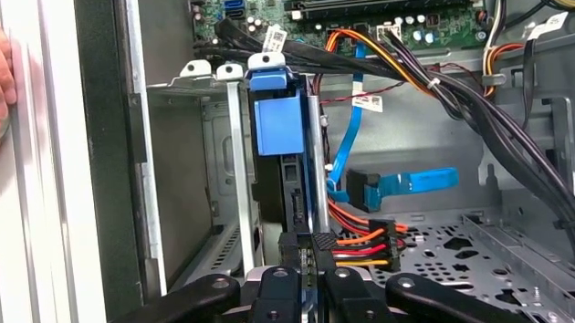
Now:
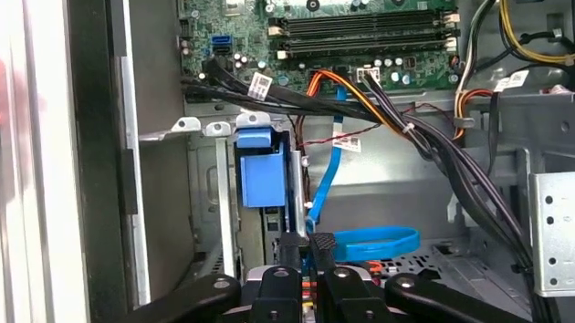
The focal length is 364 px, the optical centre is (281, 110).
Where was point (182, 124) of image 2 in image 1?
[191, 68]
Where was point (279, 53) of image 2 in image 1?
[294, 13]
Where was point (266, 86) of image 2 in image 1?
[280, 41]
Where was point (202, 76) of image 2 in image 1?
[215, 41]
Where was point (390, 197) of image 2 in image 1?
[415, 165]
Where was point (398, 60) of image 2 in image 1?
[420, 17]
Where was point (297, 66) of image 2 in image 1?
[314, 27]
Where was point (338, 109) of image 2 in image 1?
[357, 64]
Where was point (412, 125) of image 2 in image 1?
[437, 80]
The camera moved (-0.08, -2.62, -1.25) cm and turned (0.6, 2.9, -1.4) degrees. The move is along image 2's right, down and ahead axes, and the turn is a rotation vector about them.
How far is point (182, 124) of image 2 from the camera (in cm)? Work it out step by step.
Match in image 1: (191, 68)
Lens distortion: small
Corrected for the turn = (191, 68) rotated by (-0.6, -2.9, 1.4) degrees = (172, 69)
Parallax in y = 69 − 124 = -55 px
Pixels from centre = 69 − 110 = -41 px
Depth = (focal length × move down − pixels from centre × move ahead) ÷ parallax = (364 × (-2.62) − (-41) × (-1.25)) ÷ (-55) = (-953.68 − 51.25) ÷ (-55) = -1004.93 ÷ (-55) = 18.3 cm
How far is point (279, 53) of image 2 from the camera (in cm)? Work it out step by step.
Match in image 1: (294, 13)
Lens distortion: small
Corrected for the turn = (294, 13) rotated by (-0.6, -2.9, 1.4) degrees = (278, 17)
Parallax in y = 17 − 53 = -36 px
Pixels from centre = 17 − 110 = -93 px
Depth = (focal length × move down − pixels from centre × move ahead) ÷ parallax = (364 × (-2.62) − (-93) × (-1.25)) ÷ (-36) = (-953.68 − 116.25) ÷ (-36) = -1069.93 ÷ (-36) = 29.7 cm
